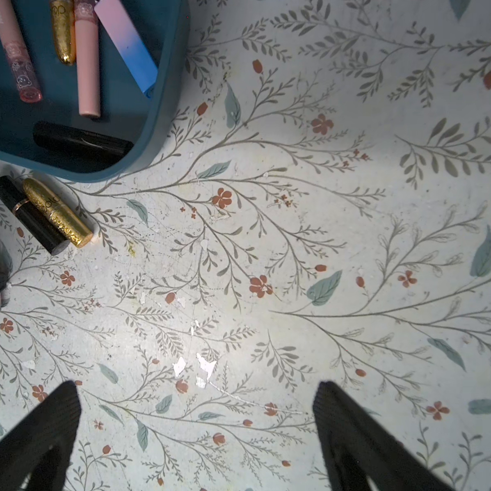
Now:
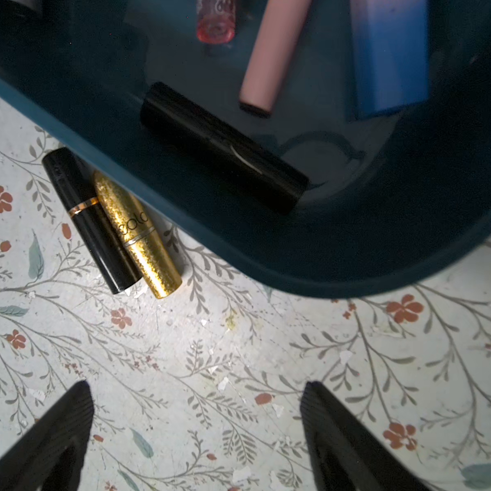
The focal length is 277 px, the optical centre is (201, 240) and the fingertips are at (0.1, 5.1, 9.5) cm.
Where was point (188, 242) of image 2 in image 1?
[90, 207]
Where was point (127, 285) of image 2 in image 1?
[56, 244]
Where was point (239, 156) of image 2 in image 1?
[87, 142]
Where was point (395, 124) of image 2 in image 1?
[158, 95]
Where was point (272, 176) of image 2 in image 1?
[107, 146]
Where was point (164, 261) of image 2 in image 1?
[75, 221]
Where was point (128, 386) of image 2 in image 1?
[86, 328]
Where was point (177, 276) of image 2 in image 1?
[88, 230]
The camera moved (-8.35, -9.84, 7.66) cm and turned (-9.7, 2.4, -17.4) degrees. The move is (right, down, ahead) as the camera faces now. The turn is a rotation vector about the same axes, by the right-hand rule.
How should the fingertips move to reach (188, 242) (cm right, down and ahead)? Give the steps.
Match in image 1: (90, 207)
Lens distortion: small
Corrected for the turn = (90, 207) rotated by (9.7, -2.4, 17.4) degrees = (94, 121)
Disparity in y = 121 − 242 = -121 px
Pixels from centre = 121 − 240 = -119 px
Depth = (focal length × move down − pixels from centre × move ahead) ÷ disparity = (277 × (-9.84) − (-119) × 7.66) ÷ (-121) = (-2725.68 − (-911.54)) ÷ (-121) = -1814.14 ÷ (-121) = 15.0 cm
Right of the camera = (x − centre x) × depth ÷ focal length = (188 − 201) × 15.0 ÷ 277 = -0.7 cm
Down from the camera = (y − centre y) × depth ÷ focal length = (242 − 240) × 15.0 ÷ 277 = 0.1 cm
Offset = (right, down, depth) − fingertips = (-0.7, 0.1, 15.0) − (0.1, 5.1, 9.5) = (-0.8, -5.0, 5.5) cm
Would the fingertips close on that exact spot? no
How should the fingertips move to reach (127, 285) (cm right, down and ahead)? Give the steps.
Match in image 1: (56, 244)
Lens distortion: small
Corrected for the turn = (56, 244) rotated by (9.7, -2.4, 17.4) degrees = (50, 149)
Disparity in y = 149 − 285 = -136 px
Pixels from centre = 149 − 240 = -91 px
Depth = (focal length × move down − pixels from centre × move ahead) ÷ disparity = (277 × (-9.84) − (-91) × 7.66) ÷ (-136) = (-2725.68 − (-697.06)) ÷ (-136) = -2028.62 ÷ (-136) = 14.9 cm
Right of the camera ≈ -4.0 cm
Down from the camera ≈ 2.2 cm
Offset = (right, down, depth) − fingertips = (-4.0, 2.2, 14.9) − (0.1, 5.1, 9.5) = (-4.1, -2.9, 5.4) cm
Would the fingertips close on that exact spot? no
